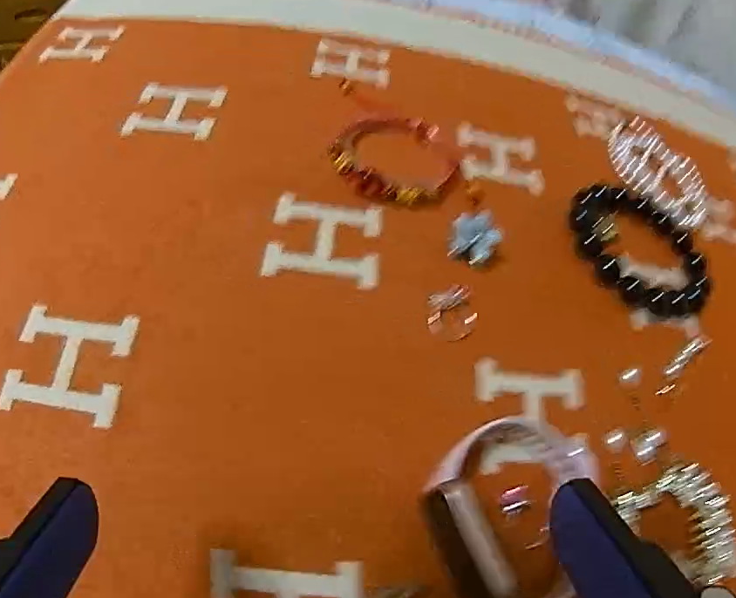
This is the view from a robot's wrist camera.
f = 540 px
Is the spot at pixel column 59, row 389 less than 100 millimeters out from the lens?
no
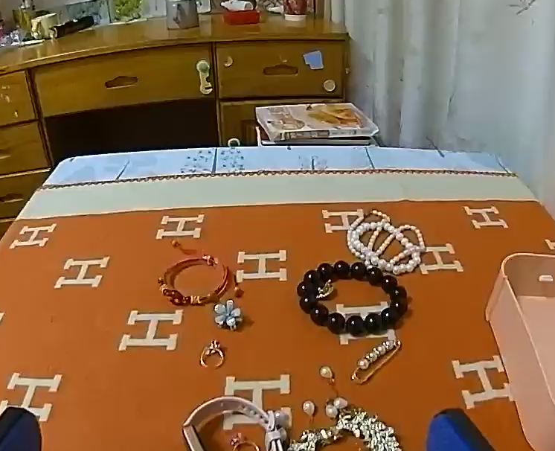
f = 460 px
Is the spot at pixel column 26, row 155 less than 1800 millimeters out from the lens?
yes
